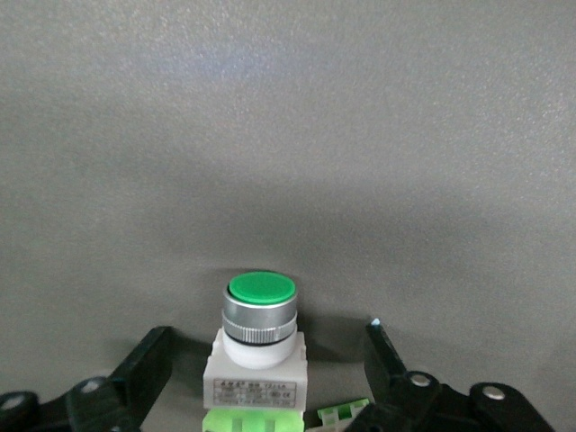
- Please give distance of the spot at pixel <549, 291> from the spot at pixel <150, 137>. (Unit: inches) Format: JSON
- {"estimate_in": 6.7}
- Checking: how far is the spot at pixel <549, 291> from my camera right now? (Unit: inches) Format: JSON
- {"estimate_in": 5.7}
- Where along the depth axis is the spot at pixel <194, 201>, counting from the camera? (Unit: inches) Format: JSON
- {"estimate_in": 5.2}
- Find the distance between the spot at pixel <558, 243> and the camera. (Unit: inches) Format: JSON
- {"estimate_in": 5.5}
